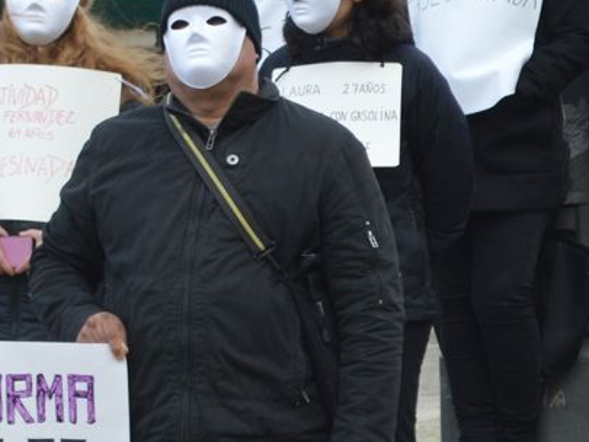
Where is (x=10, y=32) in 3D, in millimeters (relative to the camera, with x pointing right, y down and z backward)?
(-756, -502, -8171)

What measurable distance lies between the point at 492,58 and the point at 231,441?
2361 millimetres

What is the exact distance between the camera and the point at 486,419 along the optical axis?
8723 mm

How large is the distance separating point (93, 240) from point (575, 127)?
275 cm

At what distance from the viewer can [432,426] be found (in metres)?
16.3

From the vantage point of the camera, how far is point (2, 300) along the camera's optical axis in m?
8.01

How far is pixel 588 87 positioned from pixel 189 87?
111 inches

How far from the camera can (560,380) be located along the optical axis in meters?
8.82

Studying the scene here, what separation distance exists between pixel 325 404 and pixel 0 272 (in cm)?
179

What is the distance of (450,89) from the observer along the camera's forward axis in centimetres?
789

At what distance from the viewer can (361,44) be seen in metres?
7.83

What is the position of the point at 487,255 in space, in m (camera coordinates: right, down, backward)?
(0.53, 0.09, -8.40)

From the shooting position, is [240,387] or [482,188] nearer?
[240,387]

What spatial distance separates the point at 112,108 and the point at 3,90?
0.29 m

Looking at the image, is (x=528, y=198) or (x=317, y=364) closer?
(x=317, y=364)

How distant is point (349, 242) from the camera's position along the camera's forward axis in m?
6.38

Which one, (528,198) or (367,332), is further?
(528,198)

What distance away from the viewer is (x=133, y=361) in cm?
648

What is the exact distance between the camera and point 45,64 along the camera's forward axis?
26.5 feet

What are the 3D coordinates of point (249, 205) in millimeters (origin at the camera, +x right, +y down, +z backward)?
(-93, -32, -6359)

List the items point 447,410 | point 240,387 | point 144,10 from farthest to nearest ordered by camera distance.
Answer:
1. point 144,10
2. point 447,410
3. point 240,387

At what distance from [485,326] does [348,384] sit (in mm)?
2154

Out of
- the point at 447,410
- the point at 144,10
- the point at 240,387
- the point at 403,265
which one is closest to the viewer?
the point at 240,387
